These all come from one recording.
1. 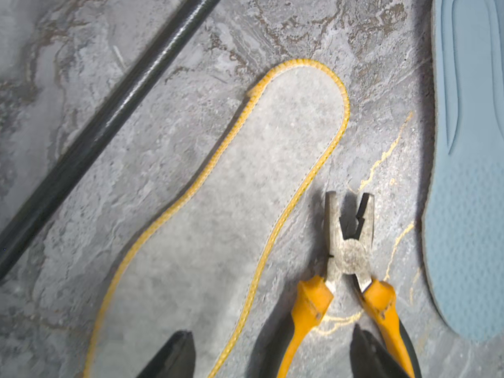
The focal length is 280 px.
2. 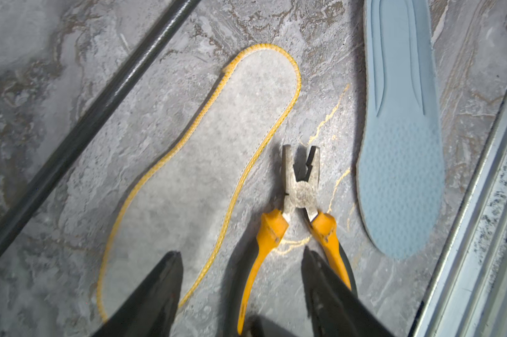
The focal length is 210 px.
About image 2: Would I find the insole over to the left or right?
Right.

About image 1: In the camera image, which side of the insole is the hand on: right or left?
Left.

